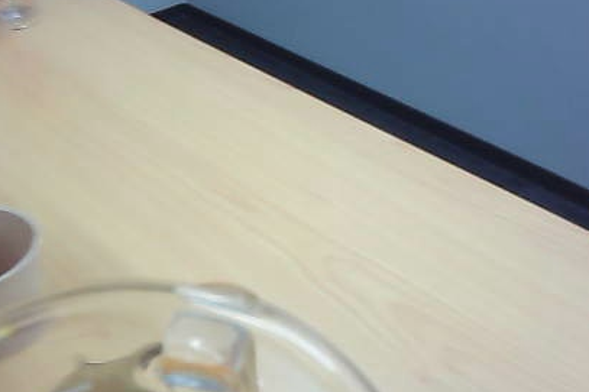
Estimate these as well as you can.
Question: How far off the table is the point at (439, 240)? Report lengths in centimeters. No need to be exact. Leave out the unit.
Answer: 0

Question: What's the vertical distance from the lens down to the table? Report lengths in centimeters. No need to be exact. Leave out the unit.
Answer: 37

